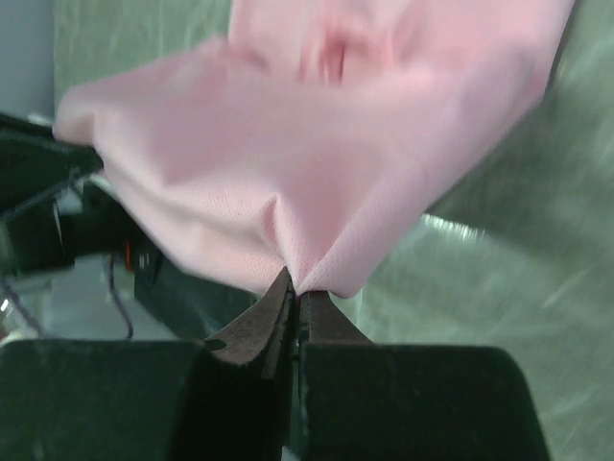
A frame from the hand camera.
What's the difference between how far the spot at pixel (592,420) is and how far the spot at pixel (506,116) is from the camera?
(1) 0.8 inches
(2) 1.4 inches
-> (2)
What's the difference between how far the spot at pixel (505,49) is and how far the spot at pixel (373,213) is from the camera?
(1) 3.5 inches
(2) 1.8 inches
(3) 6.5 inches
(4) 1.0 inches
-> (2)
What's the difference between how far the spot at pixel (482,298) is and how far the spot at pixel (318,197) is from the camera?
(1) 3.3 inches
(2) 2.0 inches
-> (1)
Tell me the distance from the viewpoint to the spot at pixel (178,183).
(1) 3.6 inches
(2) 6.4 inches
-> (2)
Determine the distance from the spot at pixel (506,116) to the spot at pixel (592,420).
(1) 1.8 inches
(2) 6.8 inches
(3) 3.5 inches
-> (2)
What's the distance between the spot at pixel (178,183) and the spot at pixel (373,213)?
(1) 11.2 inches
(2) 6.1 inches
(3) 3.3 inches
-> (3)
